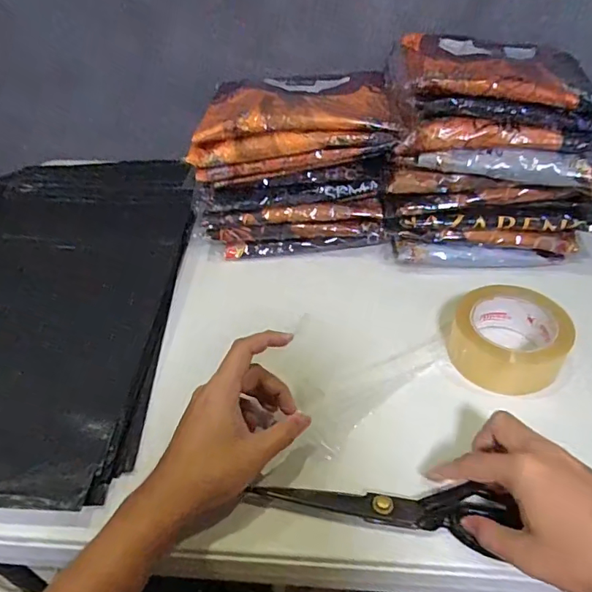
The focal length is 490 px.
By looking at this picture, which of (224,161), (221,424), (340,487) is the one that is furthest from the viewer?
(224,161)

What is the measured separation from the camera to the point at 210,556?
385 millimetres

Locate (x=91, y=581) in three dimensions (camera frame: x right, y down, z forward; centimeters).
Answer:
(-13.8, 19.2, 33.0)

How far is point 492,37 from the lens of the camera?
65.5 centimetres

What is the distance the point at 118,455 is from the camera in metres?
0.434

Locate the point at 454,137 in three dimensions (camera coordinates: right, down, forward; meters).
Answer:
(0.176, -0.176, 0.543)

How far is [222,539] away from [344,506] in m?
0.101

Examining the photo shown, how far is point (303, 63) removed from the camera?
69.0 cm

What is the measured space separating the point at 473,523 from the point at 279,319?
313mm

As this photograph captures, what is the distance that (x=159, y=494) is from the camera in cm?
35.5

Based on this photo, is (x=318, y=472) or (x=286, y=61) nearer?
(x=318, y=472)

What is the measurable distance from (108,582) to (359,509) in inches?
7.44

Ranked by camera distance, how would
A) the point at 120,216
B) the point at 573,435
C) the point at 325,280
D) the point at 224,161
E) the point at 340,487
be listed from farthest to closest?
the point at 120,216 → the point at 325,280 → the point at 224,161 → the point at 573,435 → the point at 340,487

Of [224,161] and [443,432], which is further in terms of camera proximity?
[224,161]

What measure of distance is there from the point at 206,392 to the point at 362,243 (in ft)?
1.074

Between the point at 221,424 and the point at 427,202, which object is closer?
the point at 221,424

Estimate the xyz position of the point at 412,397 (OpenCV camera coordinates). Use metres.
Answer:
(0.115, 0.100, 0.482)

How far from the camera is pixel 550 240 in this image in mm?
590

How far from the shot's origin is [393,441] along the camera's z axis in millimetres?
450

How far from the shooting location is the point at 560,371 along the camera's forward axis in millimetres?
491

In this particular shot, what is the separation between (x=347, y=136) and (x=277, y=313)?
0.731 ft

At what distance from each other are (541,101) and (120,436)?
542 millimetres

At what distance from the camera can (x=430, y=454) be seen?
1.432 ft
